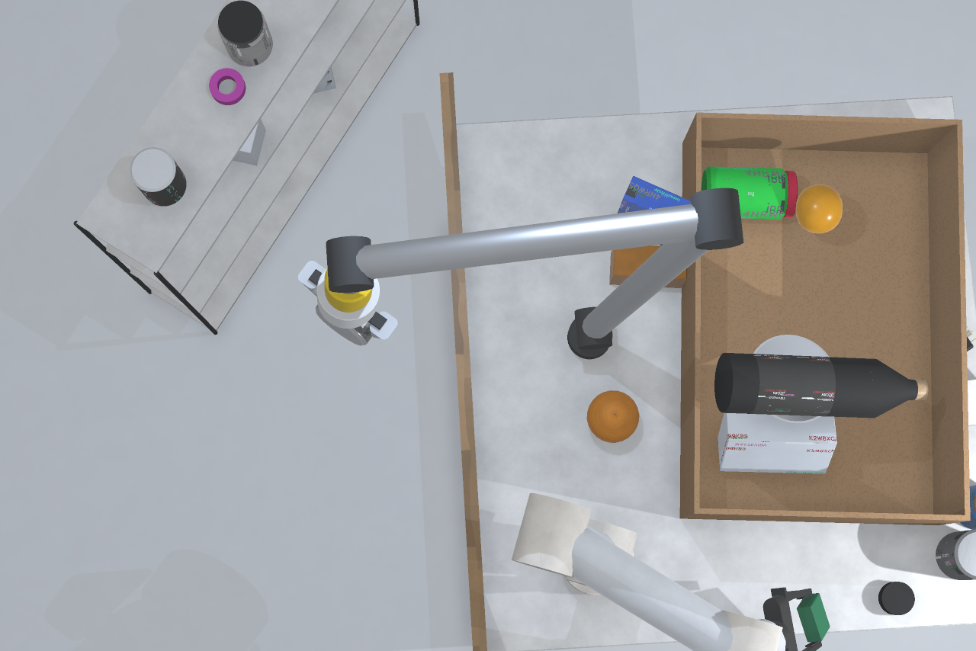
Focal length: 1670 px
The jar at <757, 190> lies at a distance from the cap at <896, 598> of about 0.66 metres.
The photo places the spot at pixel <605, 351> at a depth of 2.60 metres.
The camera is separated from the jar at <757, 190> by 2.58 metres.
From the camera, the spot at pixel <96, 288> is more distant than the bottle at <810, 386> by 1.00 metres.
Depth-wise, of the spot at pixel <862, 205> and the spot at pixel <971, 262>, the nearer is the spot at pixel <862, 205>.
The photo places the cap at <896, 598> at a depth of 2.55 metres.
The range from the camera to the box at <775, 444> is 2.50 metres.
